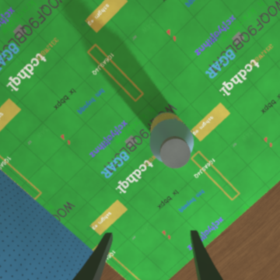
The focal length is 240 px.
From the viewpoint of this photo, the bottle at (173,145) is 23 centimetres away.
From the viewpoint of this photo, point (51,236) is 78 centimetres away.
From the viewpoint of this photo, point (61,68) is 38 centimetres away.
